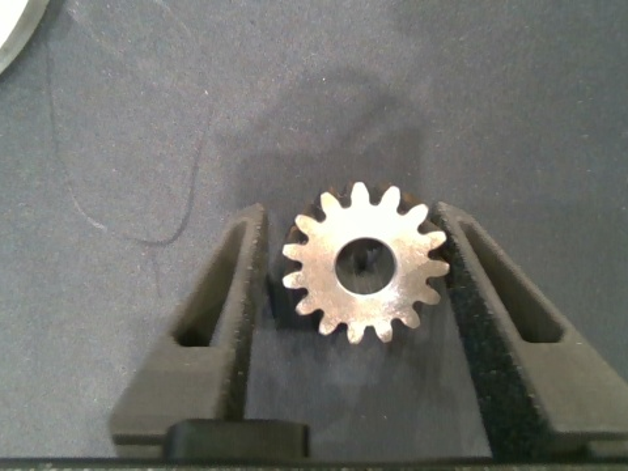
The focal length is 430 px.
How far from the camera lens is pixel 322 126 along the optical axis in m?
0.126

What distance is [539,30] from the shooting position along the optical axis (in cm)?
11.8

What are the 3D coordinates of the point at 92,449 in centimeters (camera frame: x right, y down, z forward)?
(-8.1, 7.9, 15.3)

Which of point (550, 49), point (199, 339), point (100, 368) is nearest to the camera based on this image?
point (199, 339)

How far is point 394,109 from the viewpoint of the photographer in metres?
0.124

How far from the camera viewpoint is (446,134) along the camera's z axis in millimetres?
125

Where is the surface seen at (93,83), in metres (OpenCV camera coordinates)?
(-0.066, -0.045, 0.125)

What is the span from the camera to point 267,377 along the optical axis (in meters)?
0.144

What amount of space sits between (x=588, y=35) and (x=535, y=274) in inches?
2.74

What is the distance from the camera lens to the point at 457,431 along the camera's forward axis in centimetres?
14.7

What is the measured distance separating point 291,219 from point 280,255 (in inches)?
0.48

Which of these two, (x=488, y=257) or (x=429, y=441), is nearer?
(x=488, y=257)

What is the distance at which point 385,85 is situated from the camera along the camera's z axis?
0.123m

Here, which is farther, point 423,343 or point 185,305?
point 423,343

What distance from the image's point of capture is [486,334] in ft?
0.278

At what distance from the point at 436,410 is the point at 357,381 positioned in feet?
0.095

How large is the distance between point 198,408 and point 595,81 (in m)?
0.133

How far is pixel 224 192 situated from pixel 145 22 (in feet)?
0.175

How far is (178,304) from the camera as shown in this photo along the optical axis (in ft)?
0.456

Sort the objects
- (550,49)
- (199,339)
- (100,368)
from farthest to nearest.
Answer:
(100,368), (550,49), (199,339)

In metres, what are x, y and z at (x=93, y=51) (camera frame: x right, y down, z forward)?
(-0.065, -0.054, 0.123)

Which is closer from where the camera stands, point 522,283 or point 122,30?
point 522,283

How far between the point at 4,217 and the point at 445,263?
13.6 centimetres
